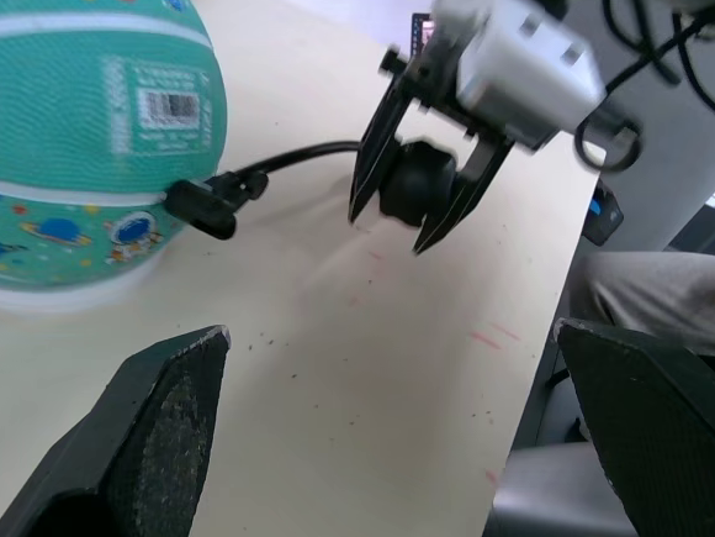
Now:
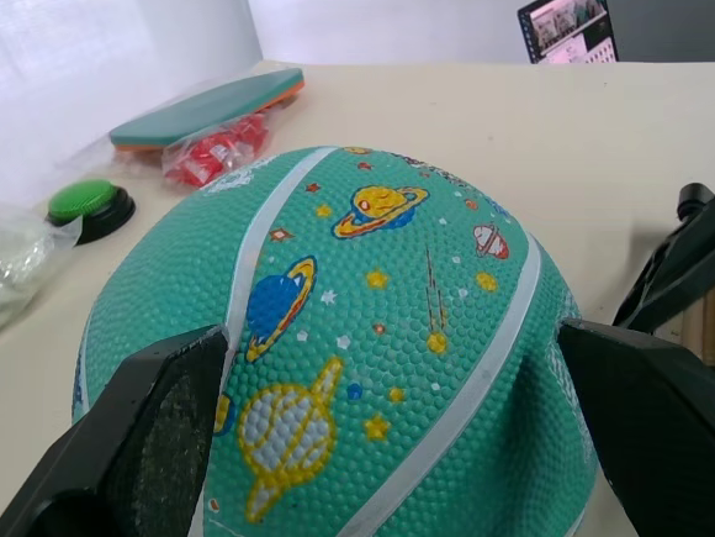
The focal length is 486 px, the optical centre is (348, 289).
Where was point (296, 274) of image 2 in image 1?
out of view
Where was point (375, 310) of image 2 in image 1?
out of view
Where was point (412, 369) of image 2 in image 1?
out of view
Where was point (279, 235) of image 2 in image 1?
out of view
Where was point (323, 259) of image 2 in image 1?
out of view
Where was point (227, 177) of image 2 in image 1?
out of view
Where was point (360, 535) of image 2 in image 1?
out of view
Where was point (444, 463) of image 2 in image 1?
[21, 40]
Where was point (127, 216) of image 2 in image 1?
out of view
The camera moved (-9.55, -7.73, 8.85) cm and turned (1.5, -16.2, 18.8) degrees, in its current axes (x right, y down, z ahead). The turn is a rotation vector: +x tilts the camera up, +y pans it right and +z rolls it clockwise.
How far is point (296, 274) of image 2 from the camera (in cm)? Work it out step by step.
Match in image 1: out of view, so can't triangulate
Depth: about 10.2 cm
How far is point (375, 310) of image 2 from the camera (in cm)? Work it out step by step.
Match in image 1: out of view, so can't triangulate
Depth: about 9.7 cm
